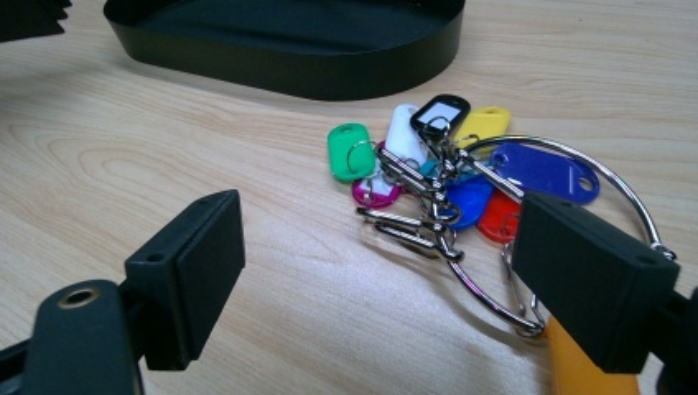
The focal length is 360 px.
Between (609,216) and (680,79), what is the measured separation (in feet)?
0.411

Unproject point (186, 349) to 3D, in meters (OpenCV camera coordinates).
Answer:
(-0.031, 0.029, 0.068)

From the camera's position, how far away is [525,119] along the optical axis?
0.191 m

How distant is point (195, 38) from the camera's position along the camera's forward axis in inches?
9.07

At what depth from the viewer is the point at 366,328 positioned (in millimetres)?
124

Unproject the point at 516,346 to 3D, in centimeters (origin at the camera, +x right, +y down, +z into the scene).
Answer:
(5.4, 4.8, 11.5)

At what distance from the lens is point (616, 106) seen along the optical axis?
0.630 feet

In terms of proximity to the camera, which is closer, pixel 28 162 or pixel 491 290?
pixel 491 290

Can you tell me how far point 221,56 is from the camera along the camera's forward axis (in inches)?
9.08

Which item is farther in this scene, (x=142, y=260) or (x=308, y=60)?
(x=308, y=60)

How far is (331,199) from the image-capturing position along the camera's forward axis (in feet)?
0.541

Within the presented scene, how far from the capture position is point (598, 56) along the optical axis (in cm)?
22.7

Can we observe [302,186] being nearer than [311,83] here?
Yes

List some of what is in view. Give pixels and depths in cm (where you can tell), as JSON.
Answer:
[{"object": "orange tag", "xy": [590, 374]}, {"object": "black oval tray", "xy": [288, 66], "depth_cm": 21.0}]

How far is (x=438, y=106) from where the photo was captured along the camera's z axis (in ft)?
0.641

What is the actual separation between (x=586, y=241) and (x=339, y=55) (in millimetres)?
161

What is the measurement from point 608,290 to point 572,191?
98 mm

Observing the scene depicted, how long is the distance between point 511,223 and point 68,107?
0.938ft
